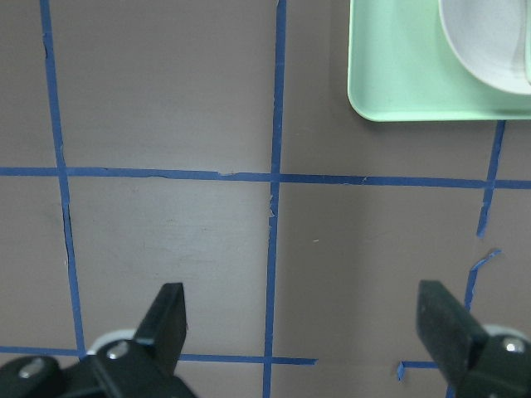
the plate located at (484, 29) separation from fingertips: 14.5 in
